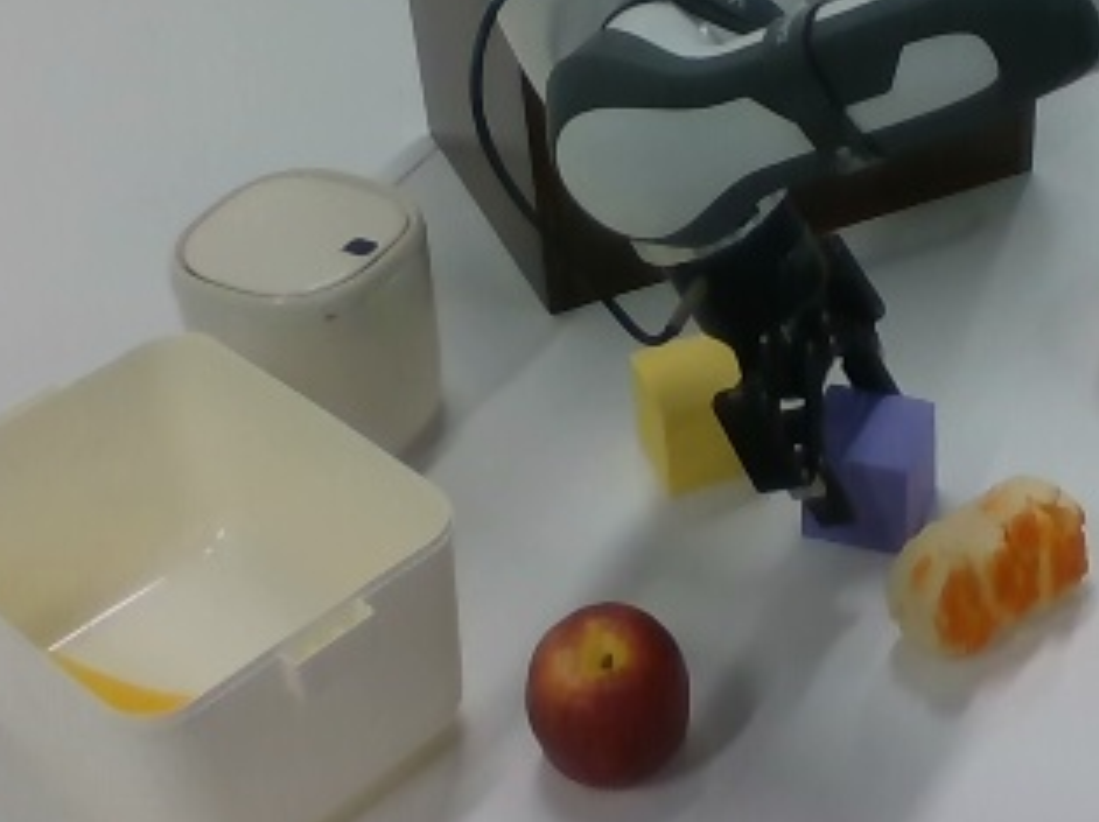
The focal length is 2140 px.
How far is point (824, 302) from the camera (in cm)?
110.4
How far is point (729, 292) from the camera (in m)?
1.038
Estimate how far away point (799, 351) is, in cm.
106.8
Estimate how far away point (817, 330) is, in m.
1.092
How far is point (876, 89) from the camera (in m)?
0.807
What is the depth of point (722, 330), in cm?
105.4
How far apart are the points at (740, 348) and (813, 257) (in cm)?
5.8
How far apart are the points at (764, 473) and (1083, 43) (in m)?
0.360
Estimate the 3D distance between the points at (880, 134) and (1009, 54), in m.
0.067
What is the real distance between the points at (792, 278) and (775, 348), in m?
0.039
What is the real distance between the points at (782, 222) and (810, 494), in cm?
14.3
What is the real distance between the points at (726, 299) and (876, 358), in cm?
13.3
